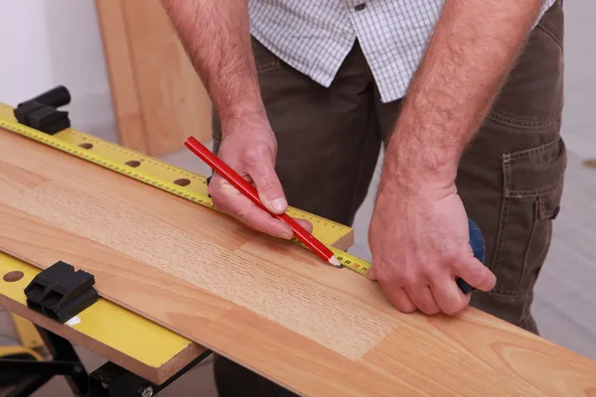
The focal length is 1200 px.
Measured along its longest side, the red pencil at column 257, row 201 is about 18.4 centimeters.
In the comparison between the cargo pocket at column 527, row 215 and the red pencil at column 257, row 201, the closer to the camera is the red pencil.
The actual distance between the cargo pocket at column 527, row 215 and the red pencil at column 257, row 201 is close to 32.8 centimeters.
Edge to edge, the black clamp at column 61, row 292 spans 5.7 centimeters.
The distance between the lens and the black clamp at column 61, row 292 is 100.2 centimeters.
